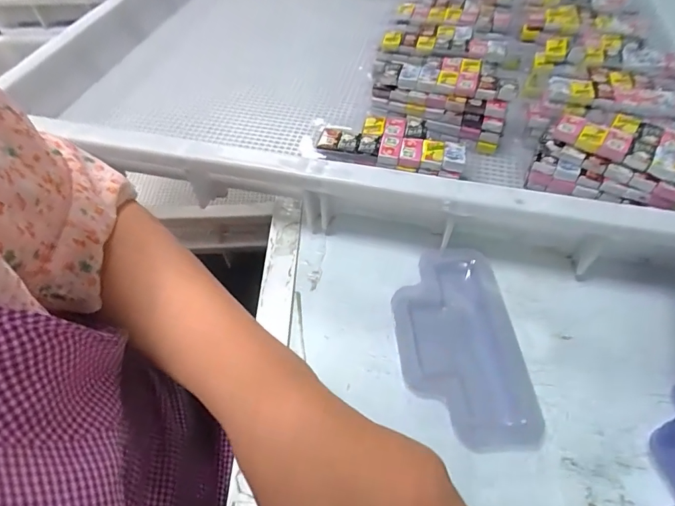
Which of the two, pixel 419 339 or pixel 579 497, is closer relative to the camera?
pixel 579 497

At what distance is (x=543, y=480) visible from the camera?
237 millimetres

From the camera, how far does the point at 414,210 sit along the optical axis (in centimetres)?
33.6

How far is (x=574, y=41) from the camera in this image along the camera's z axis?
407 millimetres

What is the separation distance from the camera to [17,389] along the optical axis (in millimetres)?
156

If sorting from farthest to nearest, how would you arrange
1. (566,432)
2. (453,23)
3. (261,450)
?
1. (453,23)
2. (566,432)
3. (261,450)

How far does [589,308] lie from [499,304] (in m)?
0.065

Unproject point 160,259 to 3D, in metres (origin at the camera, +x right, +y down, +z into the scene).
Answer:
(-0.107, 0.004, 0.259)

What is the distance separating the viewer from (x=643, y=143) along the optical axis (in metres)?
0.312

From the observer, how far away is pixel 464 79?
37.4cm

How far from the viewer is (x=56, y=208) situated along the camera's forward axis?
0.737ft

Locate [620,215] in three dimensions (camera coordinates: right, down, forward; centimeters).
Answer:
(17.9, -2.3, 27.6)

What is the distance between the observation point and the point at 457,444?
0.251m

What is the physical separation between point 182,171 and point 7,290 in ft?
0.627

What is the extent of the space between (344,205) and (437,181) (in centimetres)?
8.7

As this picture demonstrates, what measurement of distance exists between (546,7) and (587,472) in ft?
1.450

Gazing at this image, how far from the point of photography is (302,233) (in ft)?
1.161

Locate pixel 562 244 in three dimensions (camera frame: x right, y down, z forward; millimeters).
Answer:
(171, -6, 332)

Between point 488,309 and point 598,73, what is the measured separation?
0.760 feet

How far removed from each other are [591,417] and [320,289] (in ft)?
0.625

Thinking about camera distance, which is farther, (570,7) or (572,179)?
(570,7)

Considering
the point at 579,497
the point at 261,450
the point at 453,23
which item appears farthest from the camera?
the point at 453,23
